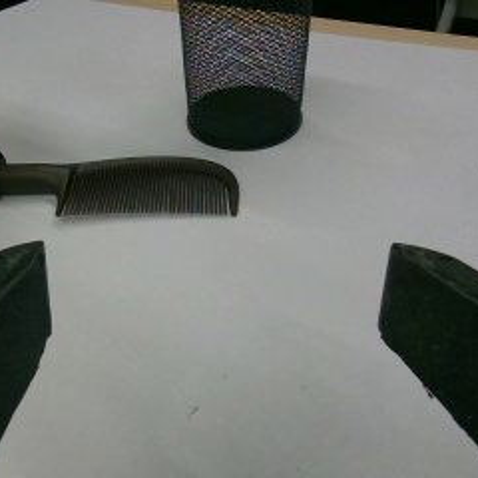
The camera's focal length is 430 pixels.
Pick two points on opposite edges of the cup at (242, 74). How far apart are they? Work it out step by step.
Real span ≈ 7.4 cm
Endpoints: (186, 74), (303, 74)
Span in the image = 303 - 186 = 117 px
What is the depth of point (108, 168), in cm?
28.1
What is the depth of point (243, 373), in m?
0.181
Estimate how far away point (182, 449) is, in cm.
16.2
